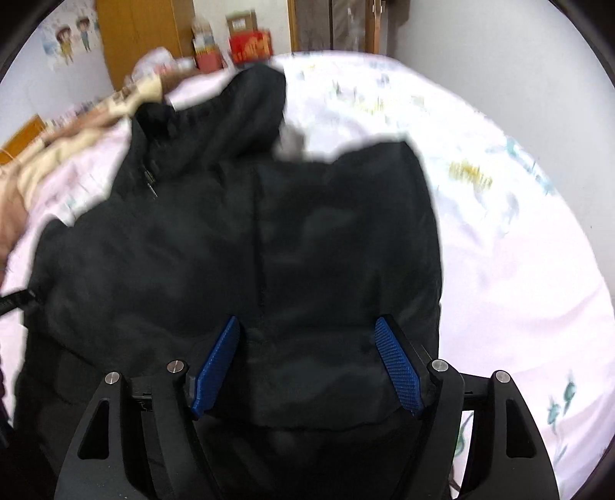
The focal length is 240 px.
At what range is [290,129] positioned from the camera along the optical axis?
309 millimetres

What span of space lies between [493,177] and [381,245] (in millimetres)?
191

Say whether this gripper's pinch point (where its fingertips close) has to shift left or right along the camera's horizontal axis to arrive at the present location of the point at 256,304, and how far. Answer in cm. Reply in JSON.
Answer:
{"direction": "left", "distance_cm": 2.8}

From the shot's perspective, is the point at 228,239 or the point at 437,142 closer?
the point at 228,239

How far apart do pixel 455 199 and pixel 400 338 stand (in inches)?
6.82

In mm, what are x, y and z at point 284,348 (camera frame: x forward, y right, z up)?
(113, -11, -46)

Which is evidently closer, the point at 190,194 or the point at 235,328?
the point at 235,328

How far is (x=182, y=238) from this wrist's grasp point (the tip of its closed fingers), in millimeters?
96

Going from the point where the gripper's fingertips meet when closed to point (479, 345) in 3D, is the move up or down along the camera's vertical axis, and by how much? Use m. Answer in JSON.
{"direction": "down", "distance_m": 0.028}

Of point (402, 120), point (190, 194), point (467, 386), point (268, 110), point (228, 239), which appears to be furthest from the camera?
point (402, 120)

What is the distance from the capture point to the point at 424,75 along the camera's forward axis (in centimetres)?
123.0

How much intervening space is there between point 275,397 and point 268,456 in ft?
0.120

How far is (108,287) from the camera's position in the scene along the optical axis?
13.2 cm

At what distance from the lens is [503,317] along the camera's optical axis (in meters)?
0.131

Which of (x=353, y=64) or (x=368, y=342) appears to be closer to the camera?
(x=368, y=342)

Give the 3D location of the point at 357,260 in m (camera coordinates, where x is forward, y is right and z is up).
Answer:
(0.121, 0.027, -0.002)

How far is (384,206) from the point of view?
0.128 m

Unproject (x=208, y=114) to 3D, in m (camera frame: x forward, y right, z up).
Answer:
(0.271, -0.139, 0.204)

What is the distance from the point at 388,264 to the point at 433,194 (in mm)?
137

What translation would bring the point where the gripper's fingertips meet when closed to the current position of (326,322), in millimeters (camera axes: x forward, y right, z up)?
(-11, 9, 3)

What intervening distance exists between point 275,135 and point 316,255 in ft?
0.533

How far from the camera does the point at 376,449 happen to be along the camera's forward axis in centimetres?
8.7

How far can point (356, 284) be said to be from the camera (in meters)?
0.119

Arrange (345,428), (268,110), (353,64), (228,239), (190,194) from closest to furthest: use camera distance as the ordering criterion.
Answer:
1. (345,428)
2. (228,239)
3. (190,194)
4. (268,110)
5. (353,64)

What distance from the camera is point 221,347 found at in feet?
0.284

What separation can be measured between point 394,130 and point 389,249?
0.744 ft

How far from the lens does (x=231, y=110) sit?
20.2 cm
